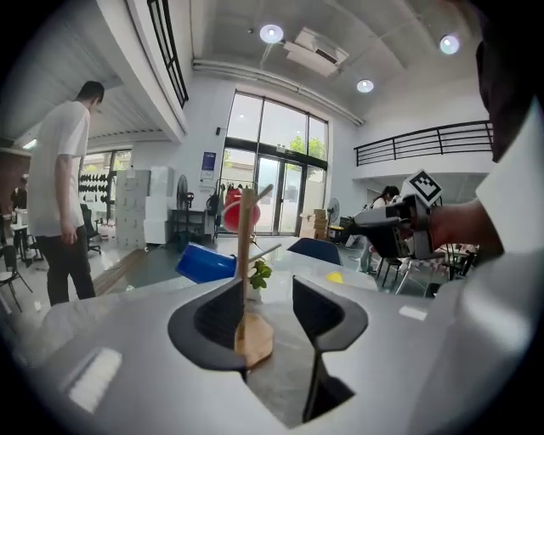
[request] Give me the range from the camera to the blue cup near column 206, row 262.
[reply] 0.17 m.
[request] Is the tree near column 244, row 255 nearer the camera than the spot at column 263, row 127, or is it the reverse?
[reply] The tree near column 244, row 255.
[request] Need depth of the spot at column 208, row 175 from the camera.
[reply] 2.85 m.
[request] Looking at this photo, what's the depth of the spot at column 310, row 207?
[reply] 4.26 m.
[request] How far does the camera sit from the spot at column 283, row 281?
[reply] 0.50 m.
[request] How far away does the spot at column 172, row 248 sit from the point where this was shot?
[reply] 2.20 m.
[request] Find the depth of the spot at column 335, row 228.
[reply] 3.60 m.
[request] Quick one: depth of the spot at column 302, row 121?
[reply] 3.86 m.
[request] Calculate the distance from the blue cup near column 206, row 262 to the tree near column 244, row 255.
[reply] 0.06 m.
